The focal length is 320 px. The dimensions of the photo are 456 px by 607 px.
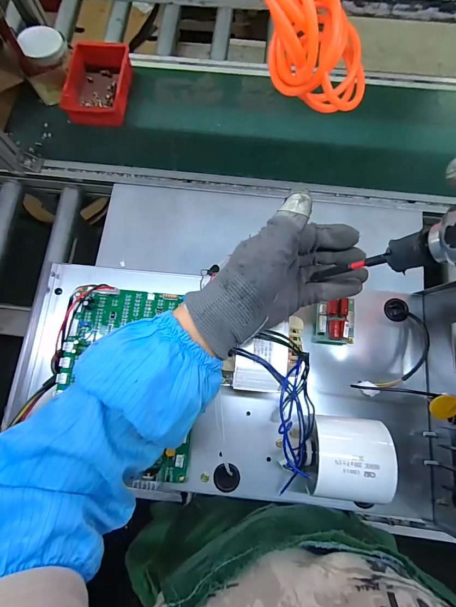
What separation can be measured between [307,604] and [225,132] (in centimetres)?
83.6

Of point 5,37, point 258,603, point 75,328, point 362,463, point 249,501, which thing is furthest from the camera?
point 5,37

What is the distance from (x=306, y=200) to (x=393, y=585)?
25.9cm

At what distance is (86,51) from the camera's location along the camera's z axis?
0.76 meters

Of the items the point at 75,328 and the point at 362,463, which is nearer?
the point at 362,463

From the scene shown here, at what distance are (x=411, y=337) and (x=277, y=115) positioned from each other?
62.7cm

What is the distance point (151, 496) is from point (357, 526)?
37.3 cm

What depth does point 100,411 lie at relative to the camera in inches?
8.75

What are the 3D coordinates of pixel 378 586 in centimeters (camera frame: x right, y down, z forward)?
(9.3, 17.5, 19.7)

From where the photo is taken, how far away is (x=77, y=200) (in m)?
0.75

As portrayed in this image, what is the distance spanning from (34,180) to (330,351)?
2.563ft

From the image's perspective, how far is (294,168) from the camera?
0.76m

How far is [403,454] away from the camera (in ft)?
1.24

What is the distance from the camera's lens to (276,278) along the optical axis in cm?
24.0

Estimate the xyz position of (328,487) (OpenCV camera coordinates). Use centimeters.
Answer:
(9.2, 16.8, 29.0)

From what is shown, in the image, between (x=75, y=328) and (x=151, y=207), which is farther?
(x=151, y=207)

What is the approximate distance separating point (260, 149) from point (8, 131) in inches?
23.58

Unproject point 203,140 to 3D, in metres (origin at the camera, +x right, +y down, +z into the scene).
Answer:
(-0.060, -0.395, 0.767)

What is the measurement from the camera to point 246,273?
0.23 meters

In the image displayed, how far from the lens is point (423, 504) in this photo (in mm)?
354

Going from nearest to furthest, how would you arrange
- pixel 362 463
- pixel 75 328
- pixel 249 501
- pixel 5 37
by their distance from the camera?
pixel 362 463, pixel 249 501, pixel 75 328, pixel 5 37

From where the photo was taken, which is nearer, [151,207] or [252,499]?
[252,499]

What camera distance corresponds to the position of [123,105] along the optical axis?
754mm
